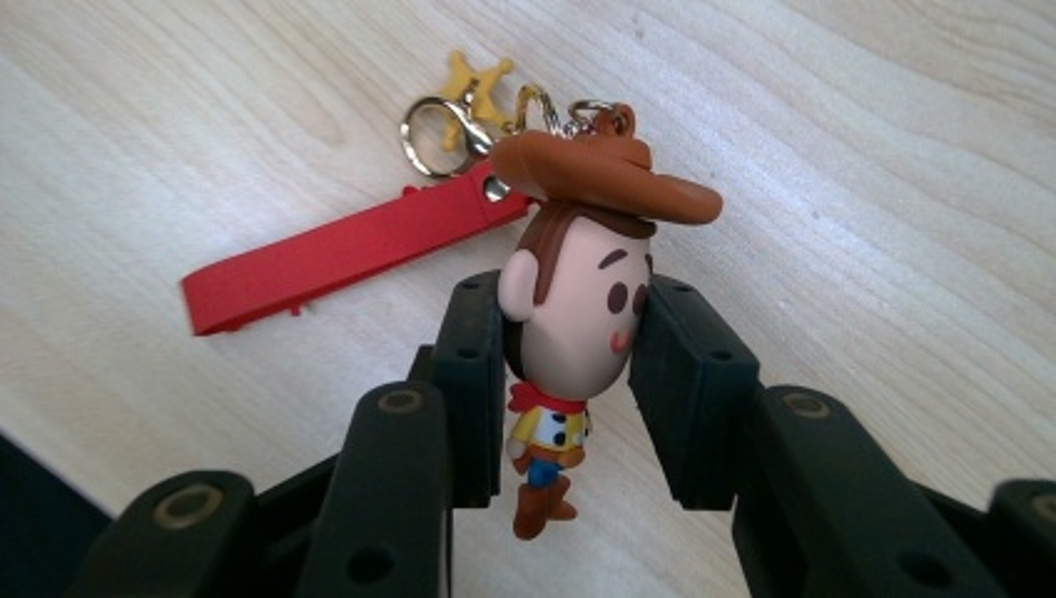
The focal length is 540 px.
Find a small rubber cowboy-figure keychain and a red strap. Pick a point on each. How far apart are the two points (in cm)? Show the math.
Small rubber cowboy-figure keychain: at (574, 280), depth ≈ 8.9 cm
Red strap: at (265, 280), depth ≈ 14.9 cm
Gap across the image ≈ 8.0 cm
Depth gap = 14.9 − 8.9 = 6.0 cm
Total distance = √(gap across the image² + depth gap²) = √(8.0² + 6.0²) = 10.0 cm
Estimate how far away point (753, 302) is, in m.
0.162
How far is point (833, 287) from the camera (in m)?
0.162
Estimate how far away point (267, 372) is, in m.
0.162
